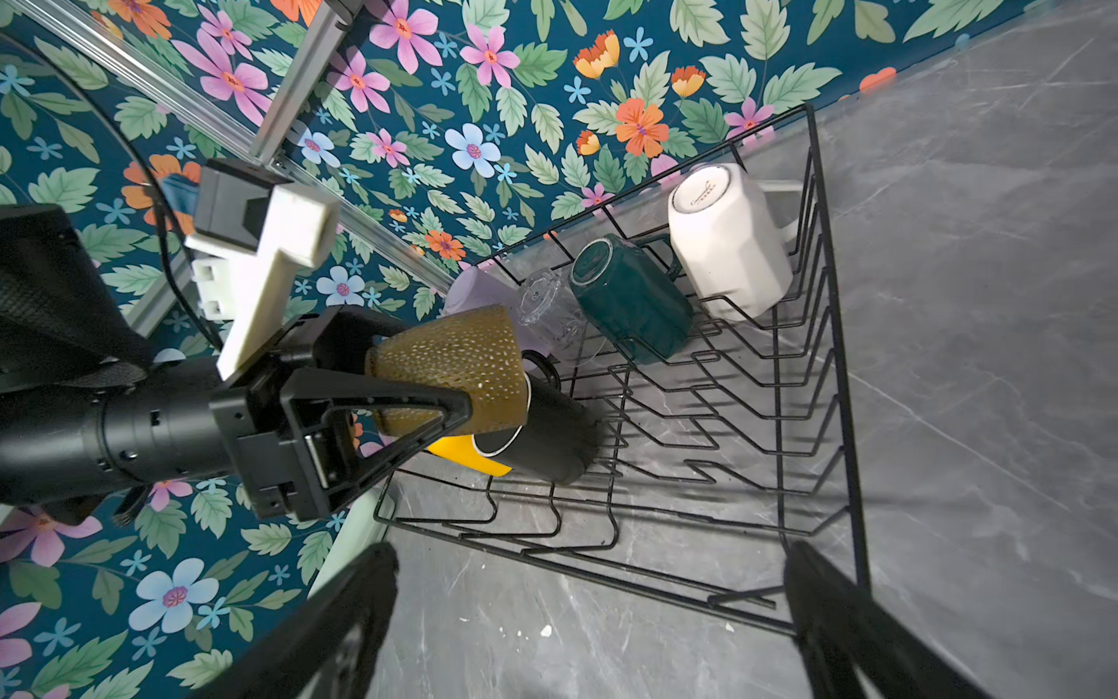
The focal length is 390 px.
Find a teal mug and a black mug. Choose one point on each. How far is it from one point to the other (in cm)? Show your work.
Teal mug: pixel (630, 299), depth ≈ 33.5 cm
Black mug: pixel (549, 449), depth ≈ 35.6 cm
Offset in the image plane ≈ 14.5 cm
Depth offset = 35.6 - 33.5 = 2.1 cm
Distance = √(offset in the image plane² + depth offset²) = √(14.5² + 2.1²) = 14.7 cm
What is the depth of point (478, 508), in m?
0.500
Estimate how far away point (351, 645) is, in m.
0.081
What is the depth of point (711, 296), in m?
0.312
